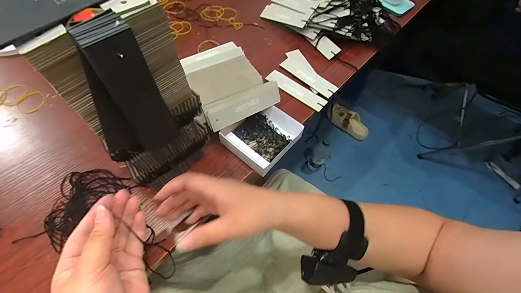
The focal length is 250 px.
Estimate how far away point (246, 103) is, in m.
0.41
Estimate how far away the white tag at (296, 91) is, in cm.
49.1
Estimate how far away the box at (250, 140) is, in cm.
41.6
